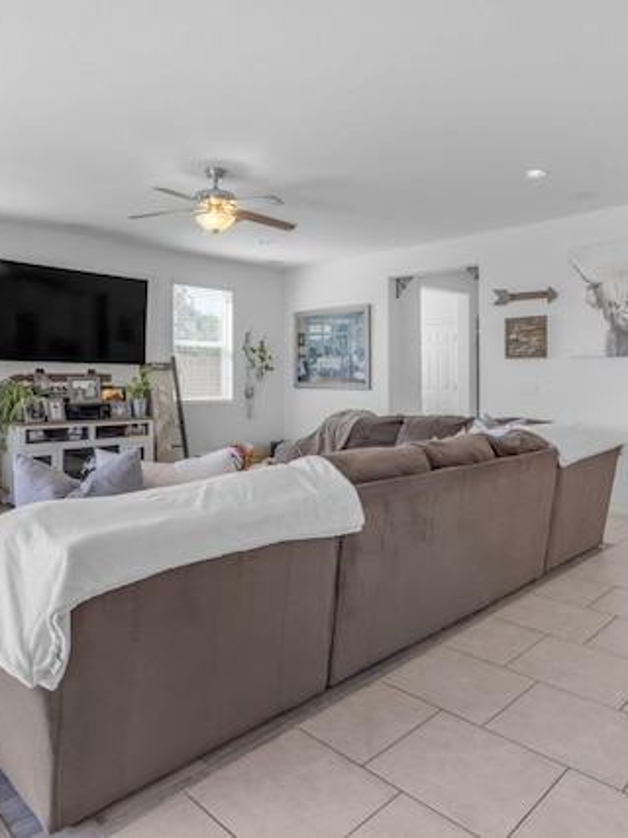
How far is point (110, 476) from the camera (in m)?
2.023
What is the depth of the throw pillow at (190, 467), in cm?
223.0
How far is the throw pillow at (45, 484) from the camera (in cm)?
204.9
